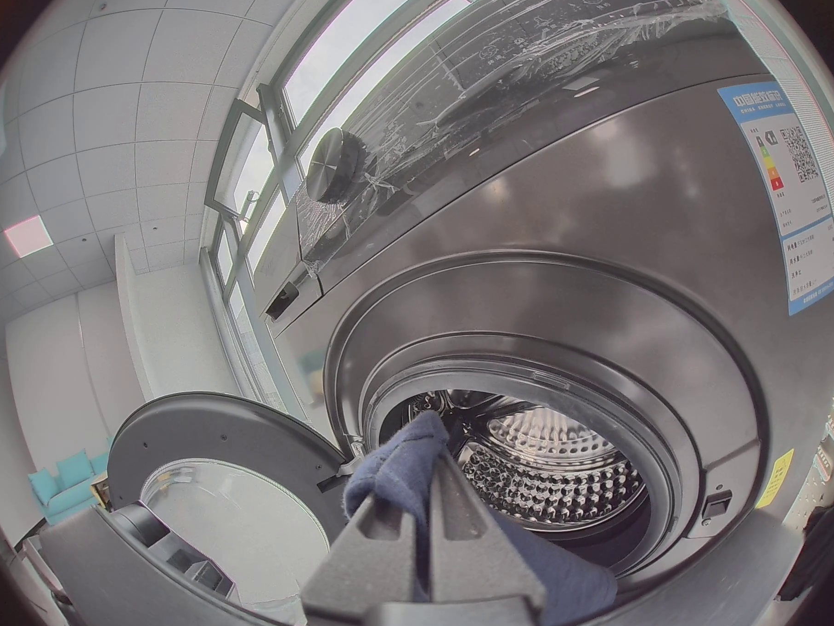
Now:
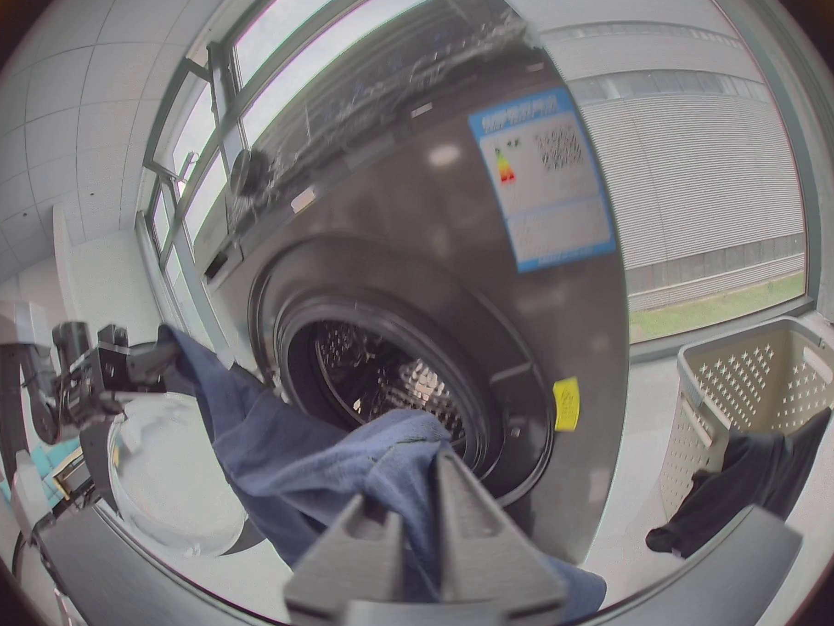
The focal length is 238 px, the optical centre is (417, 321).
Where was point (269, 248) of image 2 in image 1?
[368, 279]
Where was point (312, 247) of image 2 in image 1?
[450, 276]
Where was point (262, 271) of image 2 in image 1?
[351, 312]
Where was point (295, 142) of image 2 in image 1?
[423, 105]
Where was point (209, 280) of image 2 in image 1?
[273, 319]
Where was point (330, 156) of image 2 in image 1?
[502, 118]
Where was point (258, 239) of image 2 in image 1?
[349, 265]
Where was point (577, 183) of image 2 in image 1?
moved
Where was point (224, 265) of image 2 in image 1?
[294, 303]
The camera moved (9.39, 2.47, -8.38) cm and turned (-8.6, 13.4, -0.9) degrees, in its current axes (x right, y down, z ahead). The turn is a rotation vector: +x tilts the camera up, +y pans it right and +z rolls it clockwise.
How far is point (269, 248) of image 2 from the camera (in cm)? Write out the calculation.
Match in image 1: (368, 279)
Lens distortion: too large to triangulate
Depth ~ 24.4 cm
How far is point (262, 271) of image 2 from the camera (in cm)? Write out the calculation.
Match in image 1: (351, 312)
Lens distortion: too large to triangulate
Depth ~ 26.9 cm
